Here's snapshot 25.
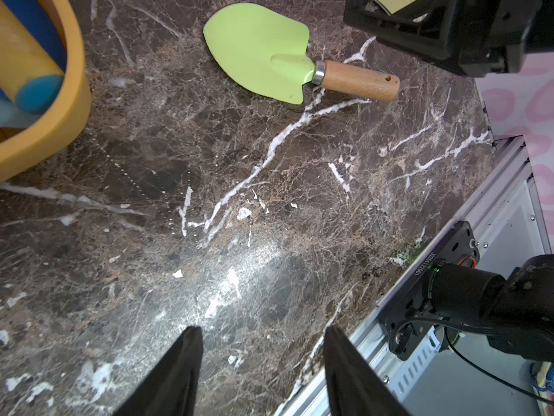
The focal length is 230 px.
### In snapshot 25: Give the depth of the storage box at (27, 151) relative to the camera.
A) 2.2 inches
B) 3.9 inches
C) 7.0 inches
B) 3.9 inches

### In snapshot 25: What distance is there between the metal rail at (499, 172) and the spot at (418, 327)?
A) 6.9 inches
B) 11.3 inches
B) 11.3 inches

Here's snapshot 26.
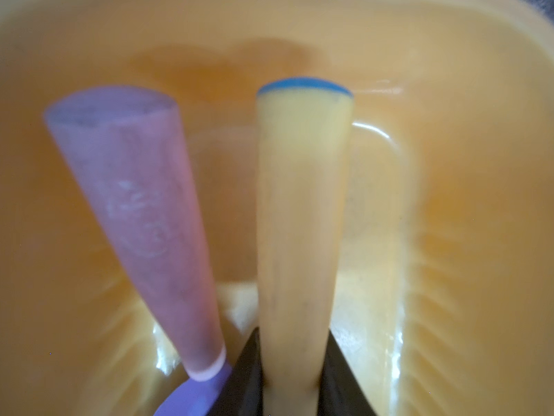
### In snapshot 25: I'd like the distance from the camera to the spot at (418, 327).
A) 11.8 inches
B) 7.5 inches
A) 11.8 inches

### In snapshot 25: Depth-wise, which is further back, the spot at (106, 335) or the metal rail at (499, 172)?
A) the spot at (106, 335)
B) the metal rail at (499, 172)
B) the metal rail at (499, 172)

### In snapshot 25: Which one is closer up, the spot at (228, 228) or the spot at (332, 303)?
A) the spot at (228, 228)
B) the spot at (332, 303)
A) the spot at (228, 228)

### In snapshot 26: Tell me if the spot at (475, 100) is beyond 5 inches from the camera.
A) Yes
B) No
B) No

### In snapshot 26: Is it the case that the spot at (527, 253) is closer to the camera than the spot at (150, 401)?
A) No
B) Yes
B) Yes

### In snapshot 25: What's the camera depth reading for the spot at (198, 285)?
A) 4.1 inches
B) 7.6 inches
B) 7.6 inches

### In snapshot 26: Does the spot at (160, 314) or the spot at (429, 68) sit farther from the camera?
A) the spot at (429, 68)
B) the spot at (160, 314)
B) the spot at (160, 314)

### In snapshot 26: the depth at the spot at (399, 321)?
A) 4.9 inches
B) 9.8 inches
A) 4.9 inches

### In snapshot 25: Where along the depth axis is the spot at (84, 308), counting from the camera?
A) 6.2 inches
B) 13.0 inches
A) 6.2 inches

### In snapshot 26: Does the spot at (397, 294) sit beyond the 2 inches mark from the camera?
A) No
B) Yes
B) Yes

